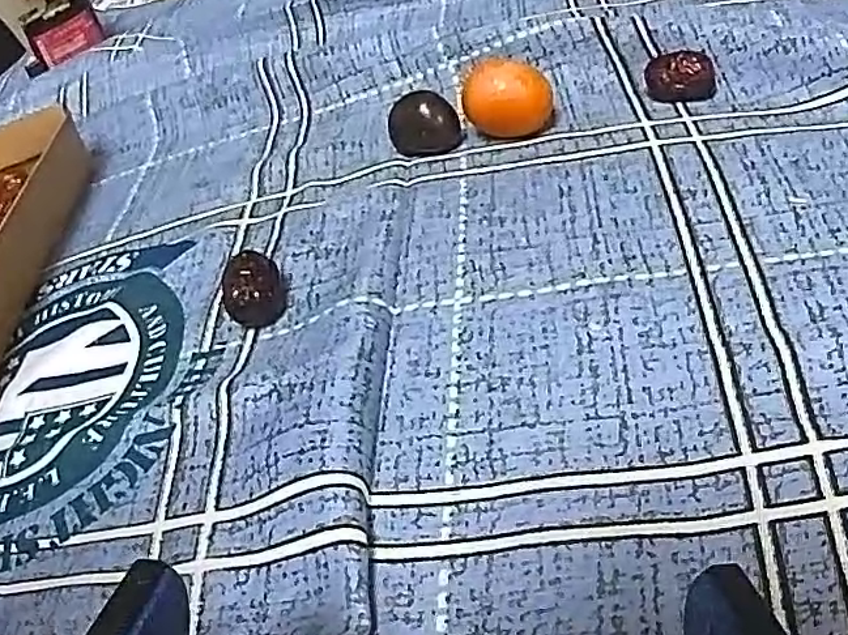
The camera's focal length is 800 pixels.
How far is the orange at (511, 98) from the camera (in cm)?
29.0
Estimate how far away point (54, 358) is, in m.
0.267
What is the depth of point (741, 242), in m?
0.221
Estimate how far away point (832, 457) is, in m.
0.160
